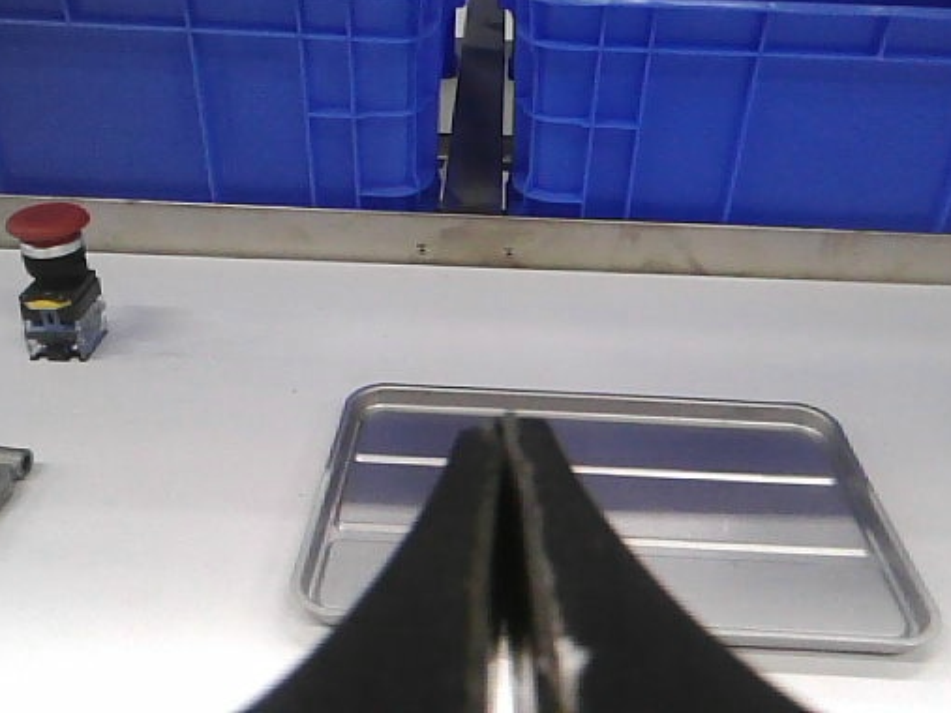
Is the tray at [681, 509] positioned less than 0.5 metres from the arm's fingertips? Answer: Yep
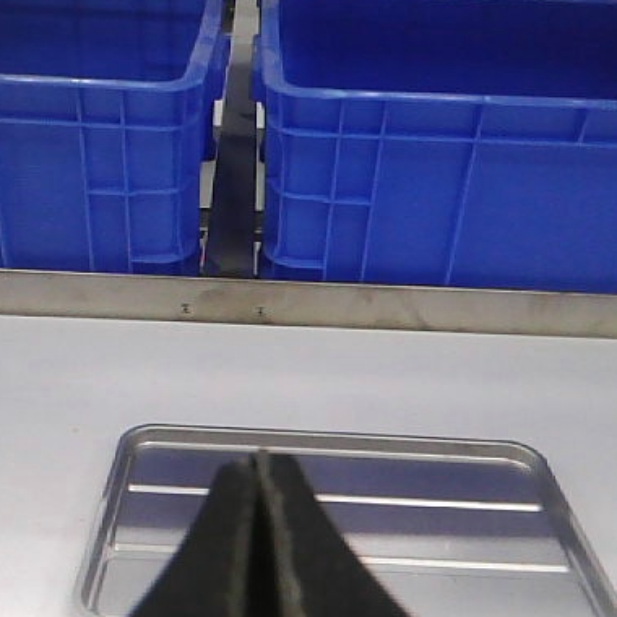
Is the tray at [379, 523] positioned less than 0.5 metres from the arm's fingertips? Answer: Yep
